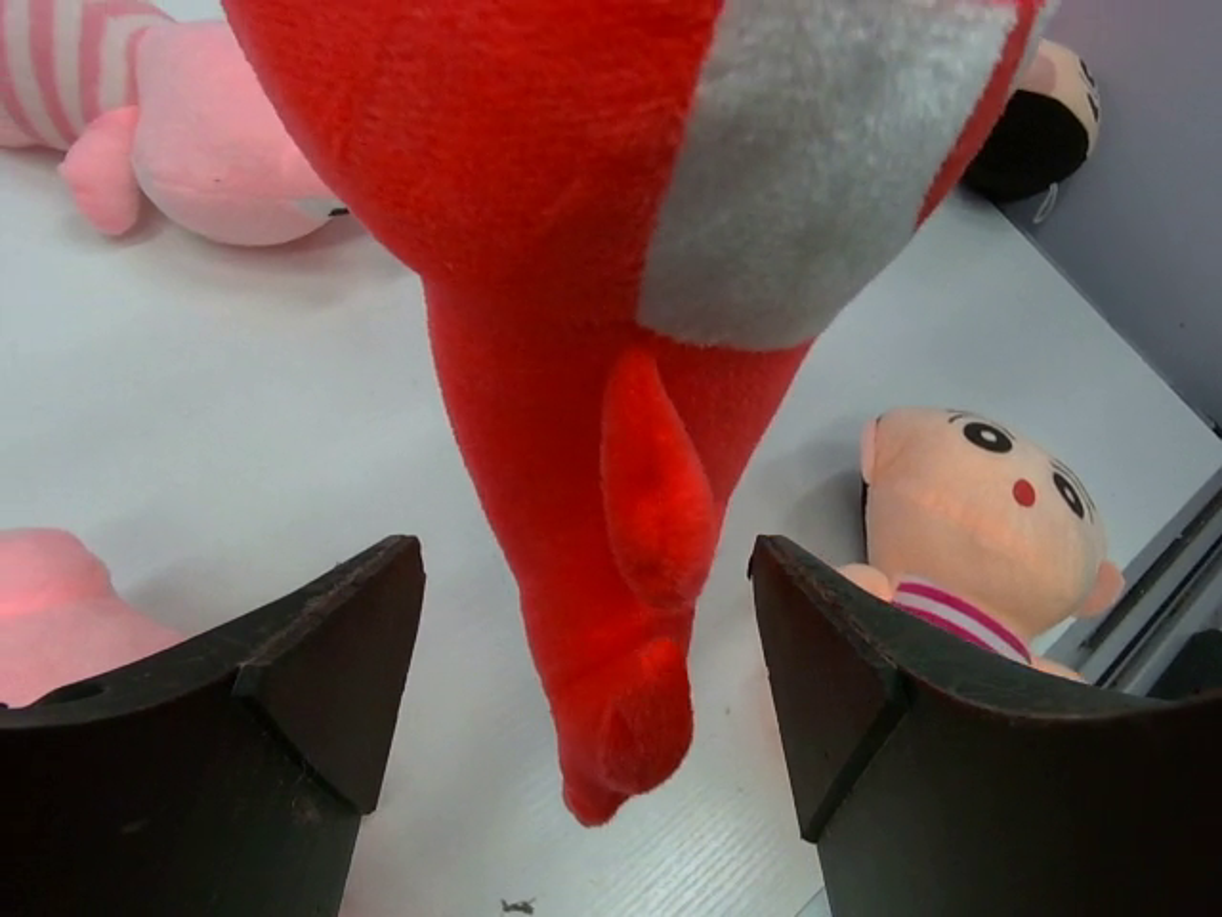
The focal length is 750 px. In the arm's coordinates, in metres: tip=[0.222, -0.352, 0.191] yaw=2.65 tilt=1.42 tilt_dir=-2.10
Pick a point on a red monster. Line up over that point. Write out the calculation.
Red monster: pixel (638, 195)
Spot straight below the gripper: (587, 550)
Error right in the image ≈ -0.015 m, ignoring height (the point only appears right of the landing spot because of the viewpoint)
Error up in the image ≈ 0.000 m
Image right, in the arm's axes = (cos(yaw), sin(yaw)) = (cos(2.65), sin(2.65)) = (-0.882, 0.472)
Image up, in the arm's axes = (-sin(yaw), cos(yaw)) = (-0.472, -0.882)
Move = error right * image right + error up * image up = -0.015 * (-0.882, 0.472) + 0.000 * (-0.472, -0.882) = (0.013, -0.007) m
Goal = tip + move = (0.222, -0.352) + (0.013, -0.007) = (0.235, -0.359) m
Distance to move = sqrt(0.013^2 + (-0.007)^2) = 0.015 m
Already lined up (within 0.02 m)? 0.015 < 0.02, so yes
